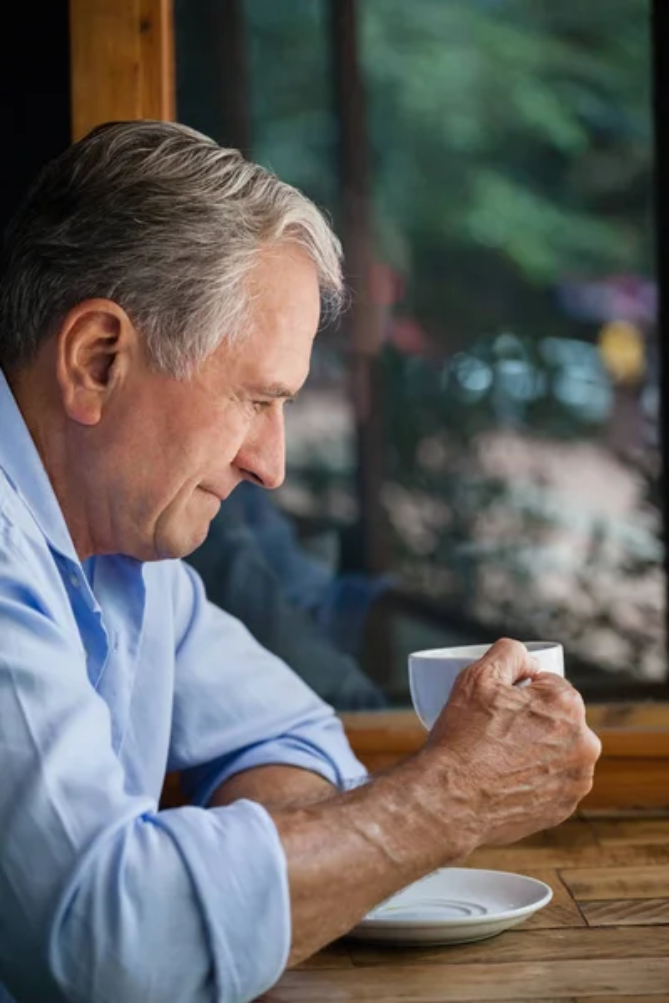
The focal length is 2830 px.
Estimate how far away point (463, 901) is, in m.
1.627
